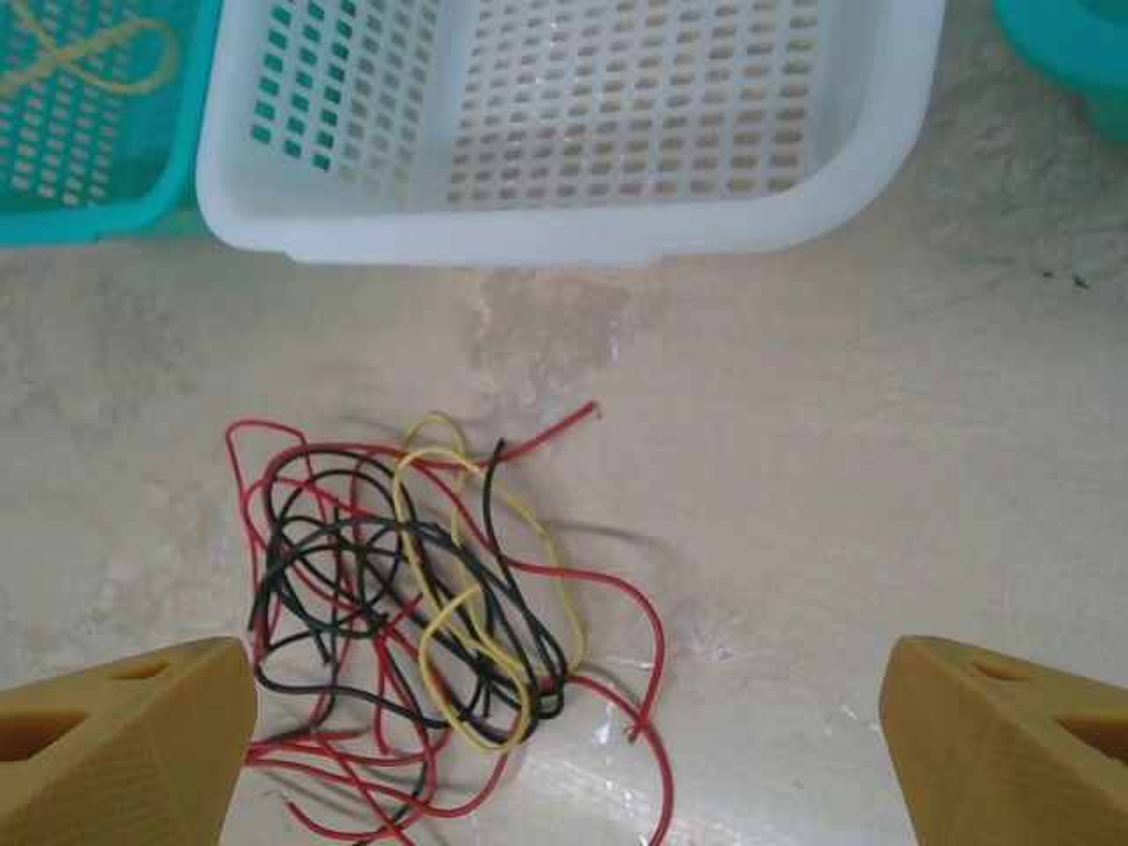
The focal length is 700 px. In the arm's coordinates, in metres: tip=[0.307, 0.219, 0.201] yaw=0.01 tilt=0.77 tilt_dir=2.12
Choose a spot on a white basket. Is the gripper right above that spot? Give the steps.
White basket: pixel (529, 221)
Going straight down, the gripper lands at: (791, 587)
Error right in the image ~ -0.051 m
Error up in the image ~ 0.110 m
Image right, in the arm's axes = (cos(yaw), sin(yaw)) = (cos(0.01), sin(0.01)) = (1.000, 0.010)
Image up, in the arm's axes = (-sin(yaw), cos(yaw)) = (-0.010, 1.000)
Move = error right * image right + error up * image up = -0.051 * (1.000, 0.010) + 0.110 * (-0.010, 1.000) = (-0.052, 0.109) m
Goal = tip + move = (0.307, 0.219) + (-0.052, 0.109) = (0.255, 0.328) m
Distance to move = sqrt((-0.052)**2 + 0.109**2) = 0.121 m
Lined up (within 0.02 m)? 0.121 >= 0.02, so no
